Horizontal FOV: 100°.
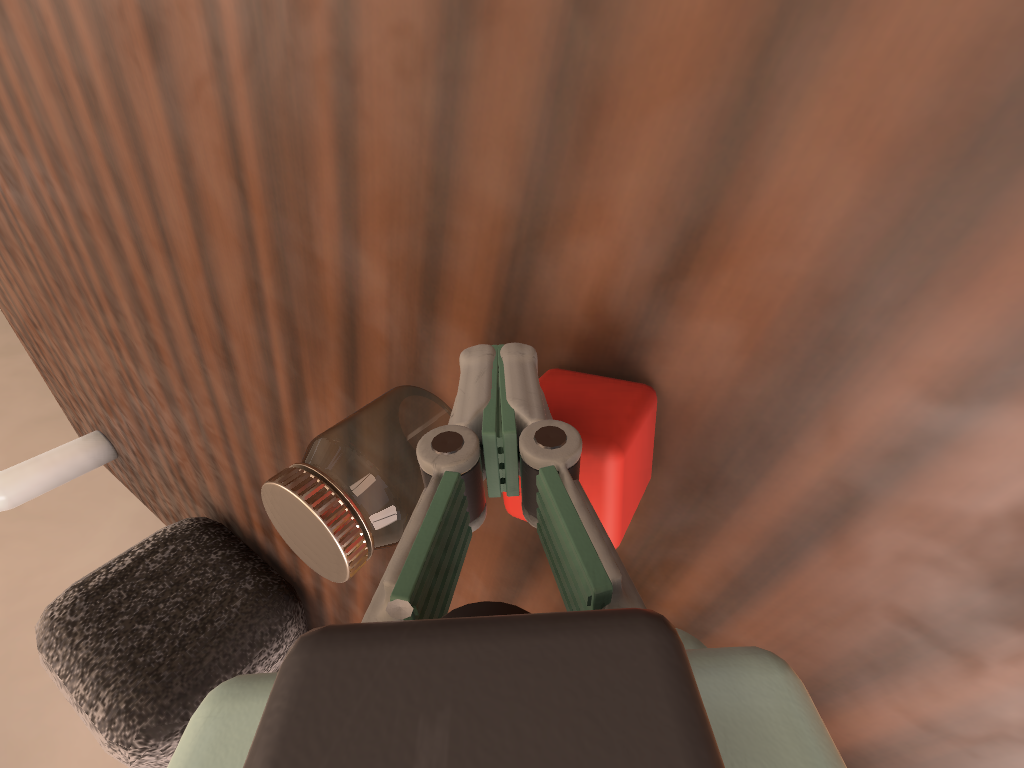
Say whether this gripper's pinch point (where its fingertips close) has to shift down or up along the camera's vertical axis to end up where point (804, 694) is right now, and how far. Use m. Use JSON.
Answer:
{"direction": "down", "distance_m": 0.030}

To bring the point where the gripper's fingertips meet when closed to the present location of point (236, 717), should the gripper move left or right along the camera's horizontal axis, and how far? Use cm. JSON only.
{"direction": "left", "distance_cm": 2.6}

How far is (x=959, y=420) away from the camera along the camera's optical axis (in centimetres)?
12.4

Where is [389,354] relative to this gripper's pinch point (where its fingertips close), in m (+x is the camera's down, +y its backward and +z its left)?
(-0.022, -0.115, 0.068)

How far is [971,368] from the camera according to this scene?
11.8 centimetres

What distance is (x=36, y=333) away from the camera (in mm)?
747

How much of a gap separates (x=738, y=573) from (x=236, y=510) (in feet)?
2.046

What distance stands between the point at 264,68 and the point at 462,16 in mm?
117

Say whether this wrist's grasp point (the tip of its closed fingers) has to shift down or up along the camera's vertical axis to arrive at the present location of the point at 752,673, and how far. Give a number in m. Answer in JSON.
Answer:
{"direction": "down", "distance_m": 0.028}

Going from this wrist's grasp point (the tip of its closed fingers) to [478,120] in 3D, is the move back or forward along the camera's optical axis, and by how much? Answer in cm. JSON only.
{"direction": "forward", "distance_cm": 2.3}

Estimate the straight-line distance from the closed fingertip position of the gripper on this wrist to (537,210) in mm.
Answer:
77

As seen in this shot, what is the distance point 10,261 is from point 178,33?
2.211 ft

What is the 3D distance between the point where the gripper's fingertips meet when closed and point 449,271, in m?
0.088

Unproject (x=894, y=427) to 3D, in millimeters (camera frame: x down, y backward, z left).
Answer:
(14, -134, -119)

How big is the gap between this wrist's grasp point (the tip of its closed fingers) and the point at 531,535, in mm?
151

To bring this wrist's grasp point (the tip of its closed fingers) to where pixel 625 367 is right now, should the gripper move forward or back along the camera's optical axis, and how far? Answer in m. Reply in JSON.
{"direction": "forward", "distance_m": 0.037}

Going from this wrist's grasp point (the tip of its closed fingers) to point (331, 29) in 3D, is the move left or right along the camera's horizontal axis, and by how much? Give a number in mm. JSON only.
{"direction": "left", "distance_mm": 70}

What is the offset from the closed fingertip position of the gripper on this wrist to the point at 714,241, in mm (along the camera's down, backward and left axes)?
(-50, 0, -68)

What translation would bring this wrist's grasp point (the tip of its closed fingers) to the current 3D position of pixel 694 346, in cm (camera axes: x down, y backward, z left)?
(-1.8, -1.9, -7.0)

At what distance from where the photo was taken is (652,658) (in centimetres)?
3.1
